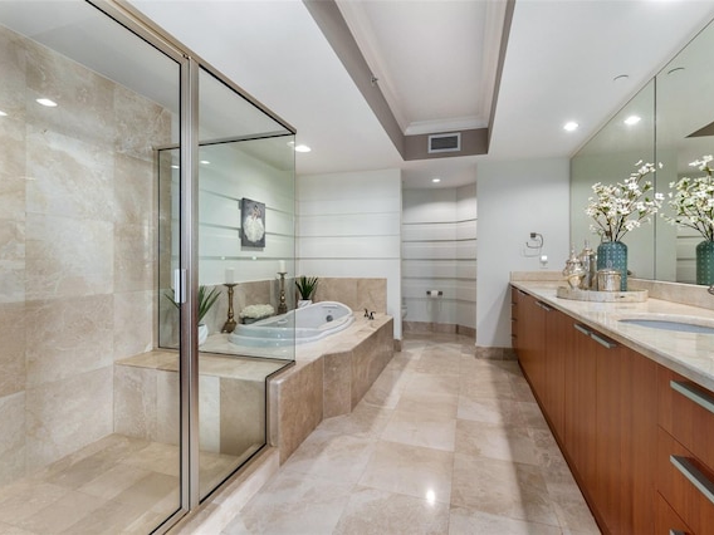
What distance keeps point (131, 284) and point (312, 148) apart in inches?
80.4

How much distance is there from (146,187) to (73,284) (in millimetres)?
765

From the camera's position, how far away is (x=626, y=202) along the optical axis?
219 centimetres

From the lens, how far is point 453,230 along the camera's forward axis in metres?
5.18

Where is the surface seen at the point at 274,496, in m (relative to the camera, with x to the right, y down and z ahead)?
(-0.39, 1.11, 1.61)

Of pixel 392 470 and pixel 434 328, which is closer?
pixel 392 470

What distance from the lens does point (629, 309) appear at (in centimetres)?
175

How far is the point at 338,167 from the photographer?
13.3ft

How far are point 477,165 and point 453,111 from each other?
0.84m

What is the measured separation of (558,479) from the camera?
1.66 meters

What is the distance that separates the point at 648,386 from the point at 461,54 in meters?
2.41

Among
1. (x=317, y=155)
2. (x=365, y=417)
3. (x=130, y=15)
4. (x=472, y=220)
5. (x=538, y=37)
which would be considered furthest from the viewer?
(x=472, y=220)

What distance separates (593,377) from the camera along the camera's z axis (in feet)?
4.44

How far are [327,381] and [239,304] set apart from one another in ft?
2.84

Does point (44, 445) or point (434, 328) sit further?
point (434, 328)

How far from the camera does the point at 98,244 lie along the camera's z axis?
2105mm

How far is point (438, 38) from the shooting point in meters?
2.22

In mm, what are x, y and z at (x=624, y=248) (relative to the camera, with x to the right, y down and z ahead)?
(1925, -139, 2303)

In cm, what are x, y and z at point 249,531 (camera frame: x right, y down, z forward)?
(-45, 112, 140)

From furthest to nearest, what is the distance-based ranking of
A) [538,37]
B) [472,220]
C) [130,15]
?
1. [472,220]
2. [538,37]
3. [130,15]

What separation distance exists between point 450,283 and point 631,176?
3.06m

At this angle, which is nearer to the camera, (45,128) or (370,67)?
(45,128)

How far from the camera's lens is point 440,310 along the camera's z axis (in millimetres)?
5286
